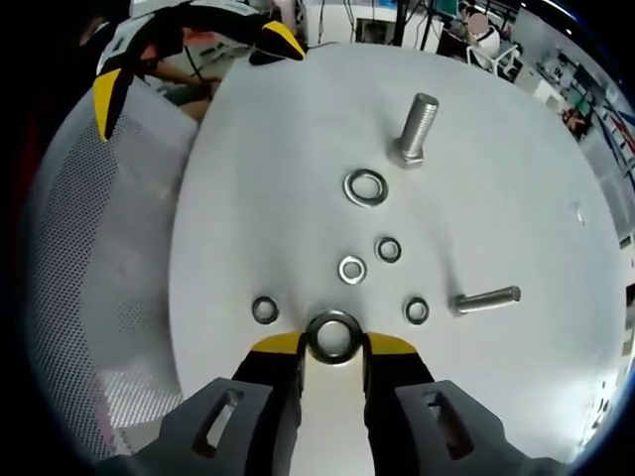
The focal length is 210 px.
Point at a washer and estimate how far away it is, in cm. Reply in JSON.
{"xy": [362, 173], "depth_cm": 16.3}
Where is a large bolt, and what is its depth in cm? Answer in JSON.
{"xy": [424, 108], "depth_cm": 10.9}
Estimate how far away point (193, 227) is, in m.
0.152
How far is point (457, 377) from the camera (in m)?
0.106
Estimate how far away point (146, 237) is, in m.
0.147
